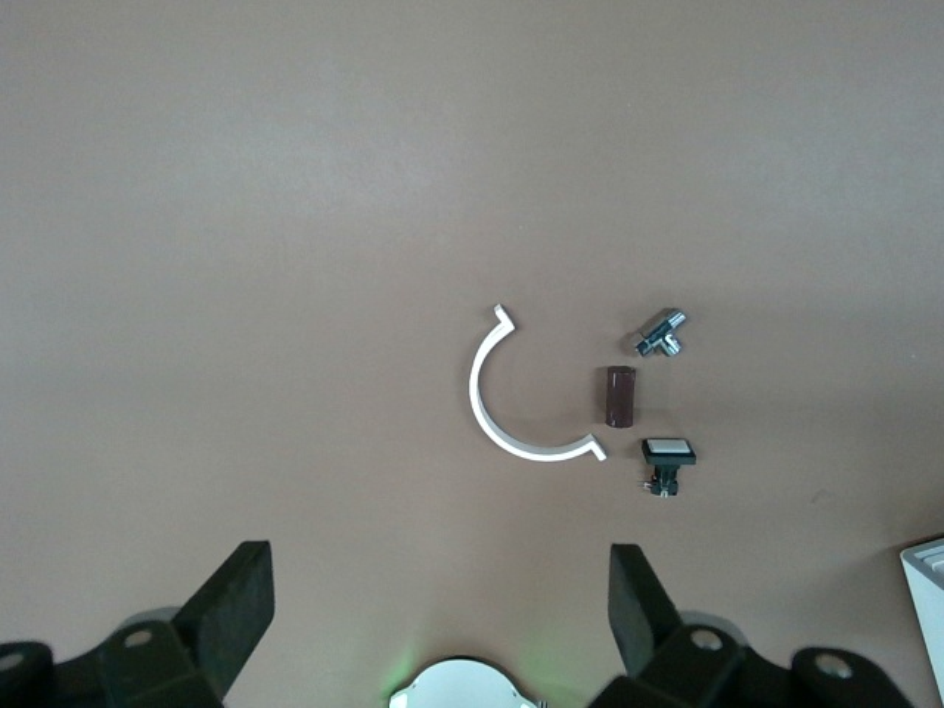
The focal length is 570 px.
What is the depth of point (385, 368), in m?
0.630
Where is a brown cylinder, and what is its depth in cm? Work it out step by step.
Position in the image: (621, 376)
Edges: (620, 366), (620, 427)
Span in pixels = 427 - 366 = 61 px
Actual span ≈ 6.4 cm
Distance from the camera = focal length × actual span / span in pixels = 570 × 6.4 / 61 = 59.8 cm
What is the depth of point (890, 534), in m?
0.634
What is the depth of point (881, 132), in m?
0.539
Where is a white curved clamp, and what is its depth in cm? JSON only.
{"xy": [587, 443], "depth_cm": 61.2}
